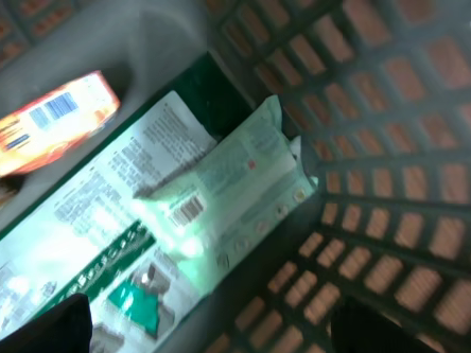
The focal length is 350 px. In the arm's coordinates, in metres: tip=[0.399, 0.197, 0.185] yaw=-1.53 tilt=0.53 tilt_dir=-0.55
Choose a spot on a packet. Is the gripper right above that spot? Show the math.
Packet: pixel (210, 215)
Going straight down, the gripper lands at: (139, 234)
Error right in the image ~ 0.047 m
Error up in the image ~ 0.014 m
Image right, in the arm's axes = (cos(yaw), sin(yaw)) = (cos(-1.53), sin(-1.53)) = (0.041, -0.999)
Image up, in the arm's axes = (-sin(yaw), cos(yaw)) = (0.999, 0.041)
Move = error right * image right + error up * image up = 0.047 * (0.041, -0.999) + 0.014 * (0.999, 0.041) = (0.016, -0.046) m
New position = tip + move = (0.399, 0.197) + (0.016, -0.046) = (0.415, 0.151) m
Distance to move = sqrt(0.016**2 + (-0.046)**2) = 0.049 m
Lined up (within 0.02 m)? 0.049 >= 0.02, so no
